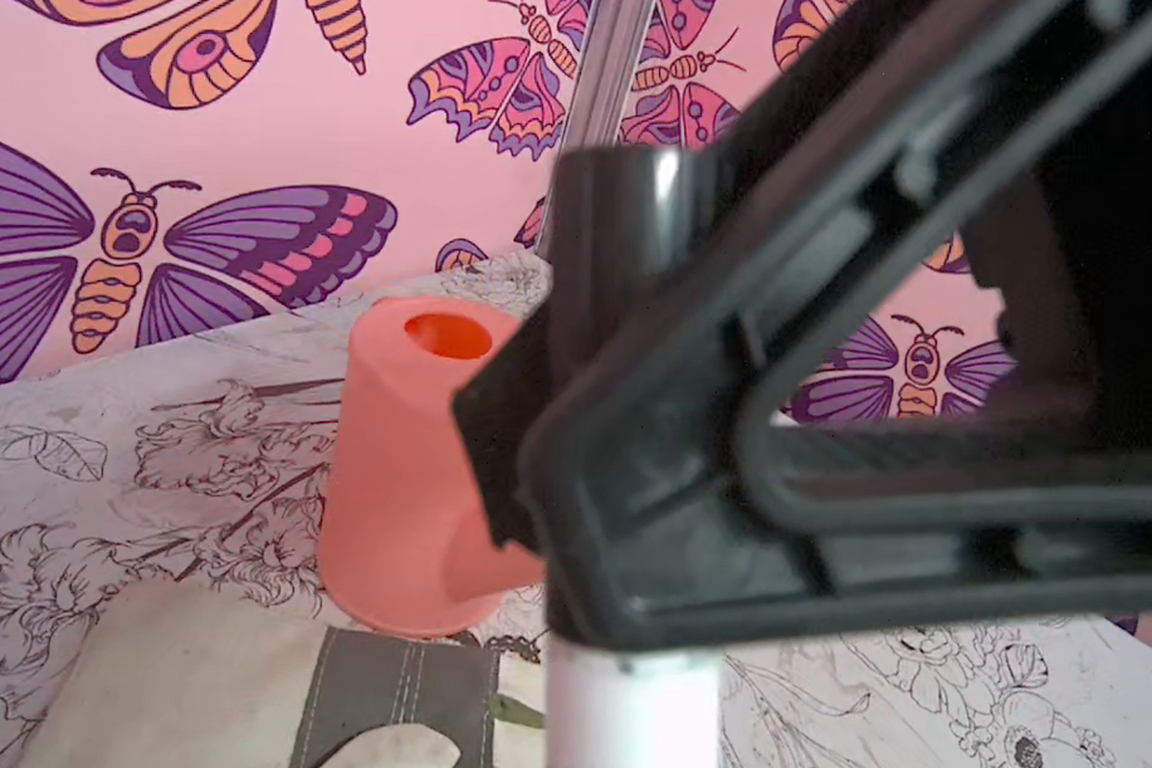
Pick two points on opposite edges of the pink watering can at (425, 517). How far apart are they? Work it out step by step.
True span: about 14.6 cm
Edges: (402, 299), (438, 636)
Apparent span = sqrt((438 - 402)^2 + (636 - 299)^2) = 339 px
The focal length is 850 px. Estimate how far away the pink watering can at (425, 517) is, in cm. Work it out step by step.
Depth = focal length * true span / apparent span = 850 * 14.6 / 339 = 36.6 cm
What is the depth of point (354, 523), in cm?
37.5
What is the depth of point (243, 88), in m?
0.49
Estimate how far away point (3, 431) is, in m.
0.42
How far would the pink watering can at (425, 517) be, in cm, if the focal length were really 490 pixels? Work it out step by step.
Depth = focal length * true span / apparent span = 490 * 14.6 / 339 = 21.1 cm
